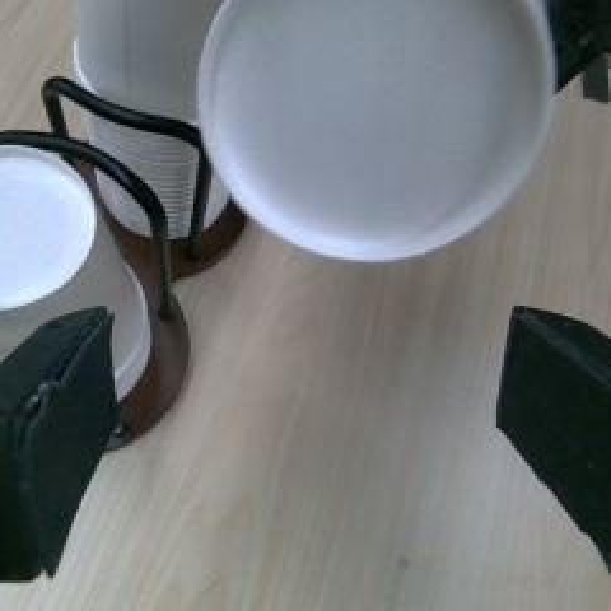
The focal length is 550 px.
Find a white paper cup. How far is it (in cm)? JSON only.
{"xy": [378, 100], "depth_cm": 8.7}
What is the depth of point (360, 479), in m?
0.29
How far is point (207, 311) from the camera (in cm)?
31.5
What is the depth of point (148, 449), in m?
0.28
